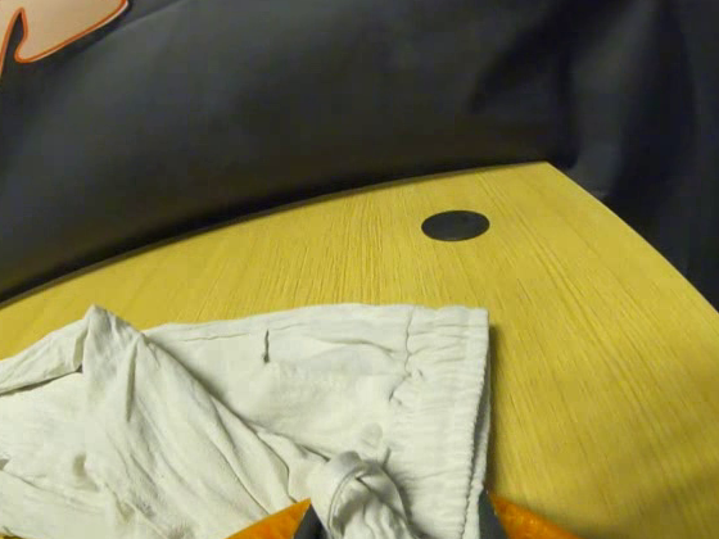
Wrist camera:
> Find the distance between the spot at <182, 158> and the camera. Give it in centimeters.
39.6
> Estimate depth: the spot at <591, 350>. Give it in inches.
7.3
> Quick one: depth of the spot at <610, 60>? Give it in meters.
0.326
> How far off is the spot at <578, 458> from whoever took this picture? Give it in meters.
0.134
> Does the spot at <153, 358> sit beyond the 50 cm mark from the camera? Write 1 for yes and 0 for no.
0
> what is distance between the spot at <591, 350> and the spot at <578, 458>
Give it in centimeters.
7.2
